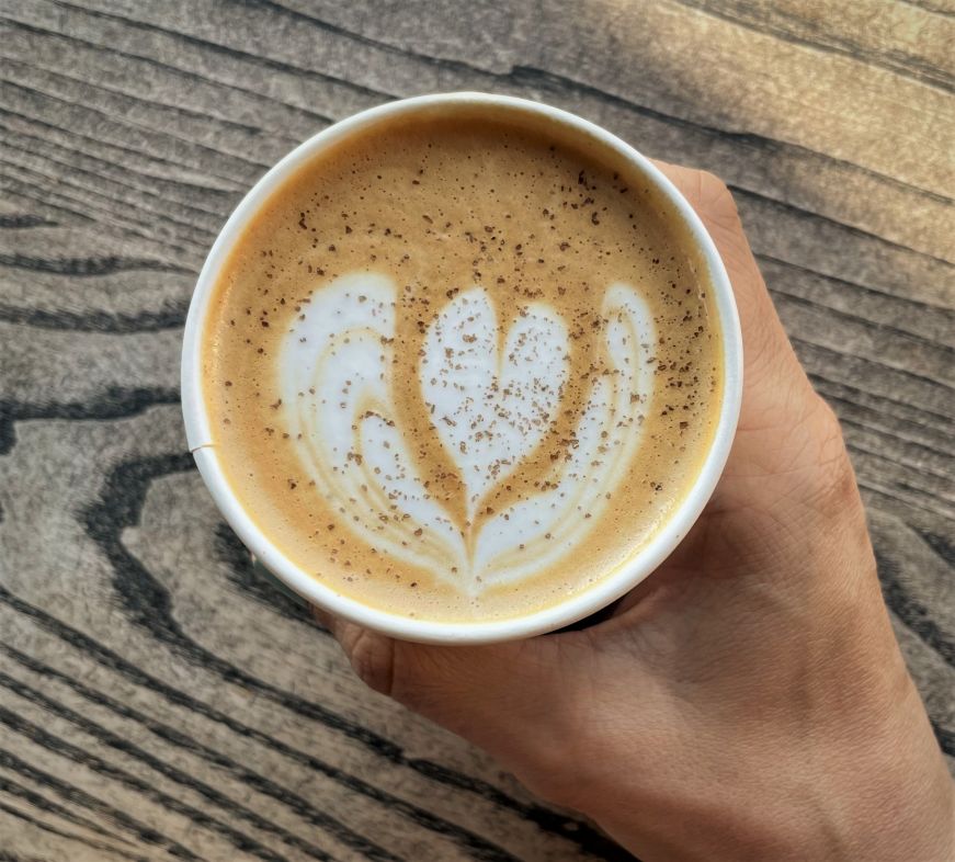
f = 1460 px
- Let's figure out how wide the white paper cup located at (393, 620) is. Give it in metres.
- Looks like 0.088 metres.
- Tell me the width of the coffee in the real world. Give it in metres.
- Close to 0.084 metres.
